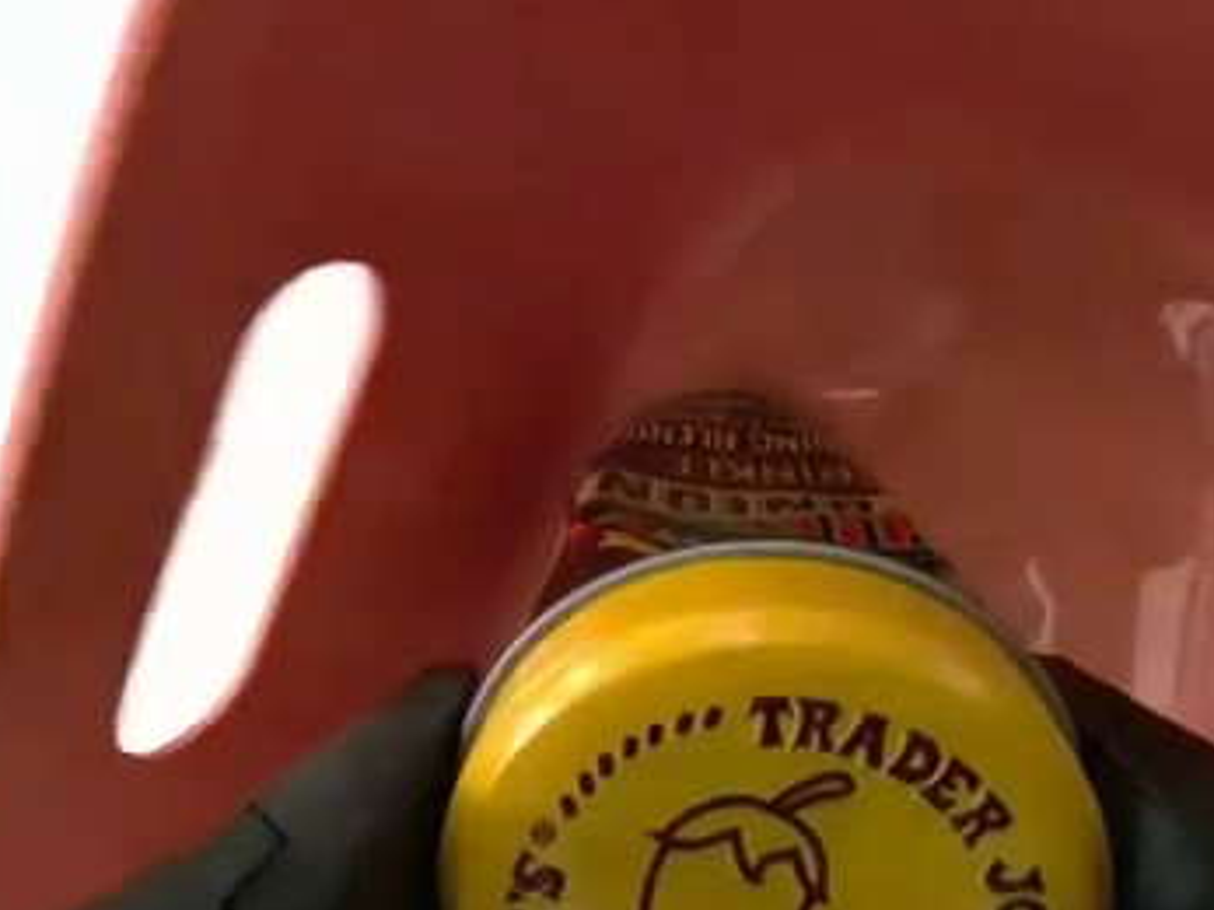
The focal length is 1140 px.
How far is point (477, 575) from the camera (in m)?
0.172
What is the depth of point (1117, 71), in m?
0.162
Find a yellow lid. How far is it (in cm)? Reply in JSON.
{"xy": [778, 845], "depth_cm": 7.7}
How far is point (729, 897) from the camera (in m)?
0.078
